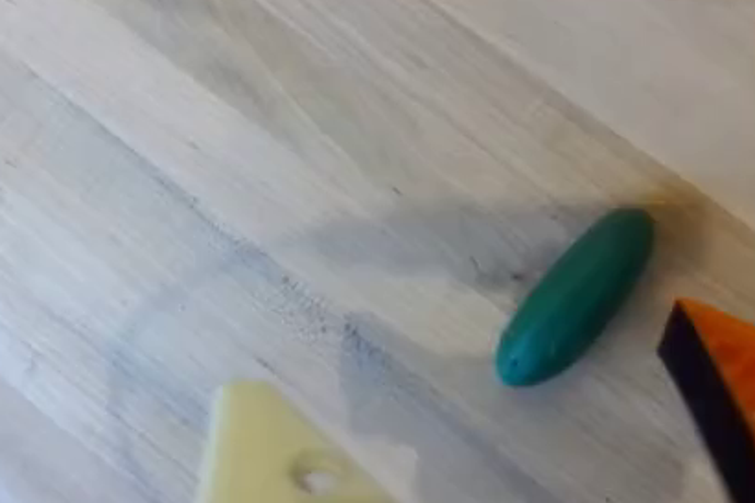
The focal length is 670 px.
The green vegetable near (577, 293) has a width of 3 cm.
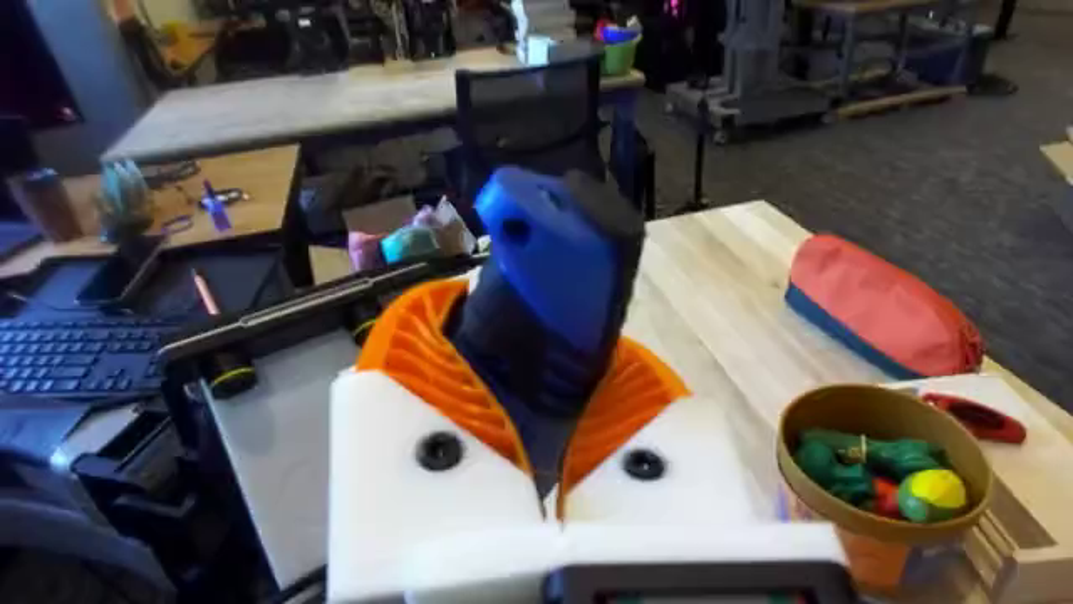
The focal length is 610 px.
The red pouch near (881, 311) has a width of 10 cm.
